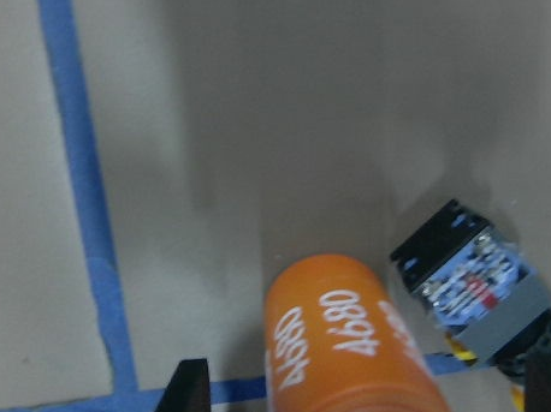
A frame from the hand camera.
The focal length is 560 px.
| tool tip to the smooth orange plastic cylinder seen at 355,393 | 36 mm. |
